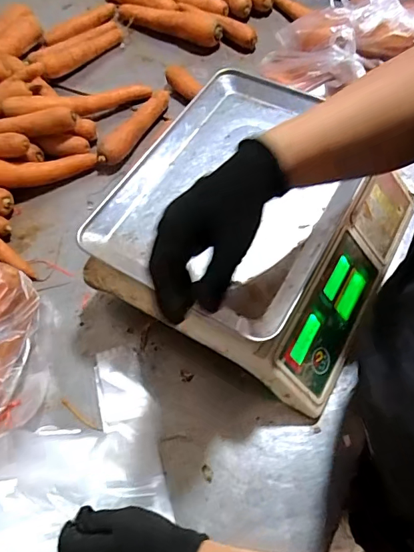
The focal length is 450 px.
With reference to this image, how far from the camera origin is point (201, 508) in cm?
46.3

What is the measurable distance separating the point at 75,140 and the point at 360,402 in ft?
1.785

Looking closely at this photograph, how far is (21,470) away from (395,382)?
0.377m

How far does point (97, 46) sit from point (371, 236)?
624 millimetres

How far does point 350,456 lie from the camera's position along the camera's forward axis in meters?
0.479

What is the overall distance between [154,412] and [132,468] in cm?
5.9

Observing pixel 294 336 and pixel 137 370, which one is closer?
pixel 294 336

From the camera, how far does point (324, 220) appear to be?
0.485 meters

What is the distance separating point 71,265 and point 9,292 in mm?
104

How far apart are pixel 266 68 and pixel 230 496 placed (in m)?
0.568

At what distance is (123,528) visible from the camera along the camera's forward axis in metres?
0.415

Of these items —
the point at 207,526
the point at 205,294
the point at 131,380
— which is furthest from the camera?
the point at 131,380

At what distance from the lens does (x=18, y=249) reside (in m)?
0.645

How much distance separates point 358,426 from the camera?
0.491 meters

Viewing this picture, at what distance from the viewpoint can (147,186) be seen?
0.521 m

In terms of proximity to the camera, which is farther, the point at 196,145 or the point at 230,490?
the point at 196,145

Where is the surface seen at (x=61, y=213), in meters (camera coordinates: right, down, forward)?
(-0.213, -0.091, 0.661)

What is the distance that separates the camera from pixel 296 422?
0.495 m

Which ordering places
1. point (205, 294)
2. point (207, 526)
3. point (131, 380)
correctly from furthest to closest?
point (131, 380), point (207, 526), point (205, 294)

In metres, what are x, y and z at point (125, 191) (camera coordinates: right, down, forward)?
(-0.093, -0.096, 0.514)

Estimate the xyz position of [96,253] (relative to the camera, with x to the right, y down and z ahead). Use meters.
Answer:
(-0.115, -0.023, 0.470)

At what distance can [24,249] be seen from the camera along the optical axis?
643 mm
